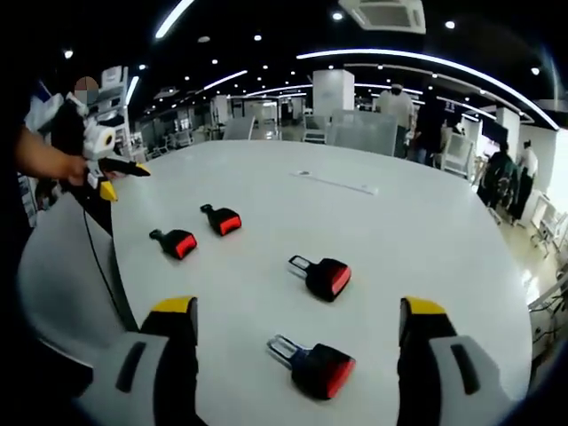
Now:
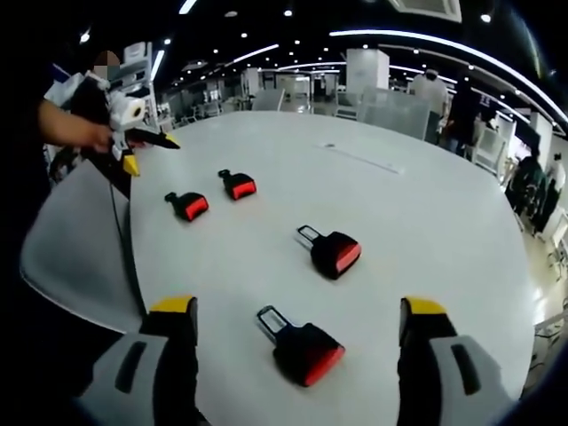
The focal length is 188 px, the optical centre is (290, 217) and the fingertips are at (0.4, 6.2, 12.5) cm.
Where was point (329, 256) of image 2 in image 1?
[324, 281]
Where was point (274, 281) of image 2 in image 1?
[276, 311]
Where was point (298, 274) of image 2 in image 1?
[296, 301]
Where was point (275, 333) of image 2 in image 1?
[288, 358]
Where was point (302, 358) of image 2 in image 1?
[318, 375]
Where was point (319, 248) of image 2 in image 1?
[312, 275]
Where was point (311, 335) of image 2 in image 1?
[323, 353]
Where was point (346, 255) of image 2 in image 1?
[339, 278]
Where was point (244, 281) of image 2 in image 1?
[247, 314]
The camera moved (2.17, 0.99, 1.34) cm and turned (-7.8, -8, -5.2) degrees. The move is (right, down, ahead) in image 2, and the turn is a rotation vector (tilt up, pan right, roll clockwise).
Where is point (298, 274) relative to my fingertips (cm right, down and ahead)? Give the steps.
Match in image 1: (296, 301)
Lens distortion: small
With the camera's turn undone = (296, 301) rotated by (7.8, 8, 5.2) degrees = (315, 274)
Disparity in x = 315 − 298 = 17 px
Pixels from centre = 315 − 290 = 25 px
Depth = (focal length × move right − pixels from centre × move ahead) ÷ disparity = (188 × 2.17 − 25 × 1.34) ÷ 17 = (407.96 − 33.5) ÷ 17 = 374.46 ÷ 17 = 22.0 cm
Right of the camera ≈ 1.0 cm
Down from the camera ≈ 6.9 cm
Offset = (right, down, depth) − fingertips = (1.0, 6.9, 22.0) − (0.4, 6.2, 12.5) = (0.6, 0.7, 9.5) cm
Between the fingers? no
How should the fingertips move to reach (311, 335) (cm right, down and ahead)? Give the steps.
Match in image 1: (323, 353)
Lens distortion: large, but it mostly cancels out here
With the camera's turn undone = (323, 353) rotated by (7.8, 8, 5.2) degrees = (336, 324)
Disparity in x = 336 − 311 = 25 px
Pixels from centre = 336 − 290 = 46 px
Depth = (focal length × move right − pixels from centre × move ahead) ÷ disparity = (188 × 2.17 − 46 × 1.34) ÷ 25 = (407.96 − 61.64) ÷ 25 = 346.32 ÷ 25 = 13.9 cm
Right of the camera ≈ 1.9 cm
Down from the camera ≈ 10.2 cm
Offset = (right, down, depth) − fingertips = (1.9, 10.2, 13.9) − (0.4, 6.2, 12.5) = (1.5, 4.0, 1.4) cm
Between the fingers? no
